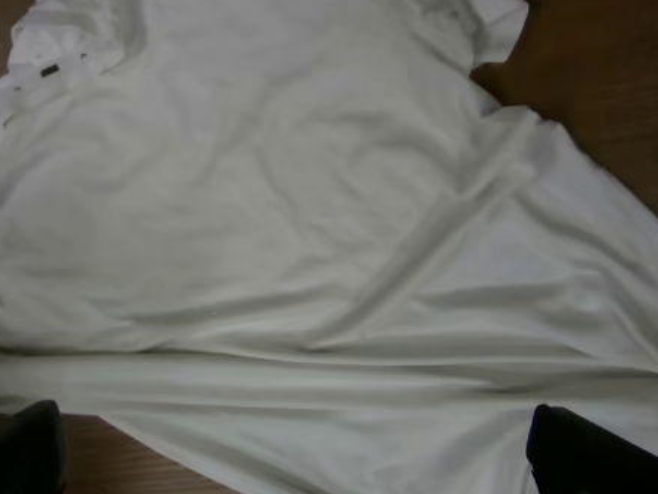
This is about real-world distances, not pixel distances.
Distance of the spot at (651, 191) relative to the spot at (212, 467)?
Answer: 0.380 metres
Distance of the spot at (557, 400) relative to the spot at (378, 130)?
Answer: 0.221 metres
Distance of the spot at (524, 144) relative to the spot at (33, 102)?
Answer: 0.338 metres
How much distance separates the camera from the spot at (33, 102)?
Answer: 0.341 metres
I need to know if the spot at (378, 130) is closer than 0.69 metres to the camera. Return a boolean.
Answer: true
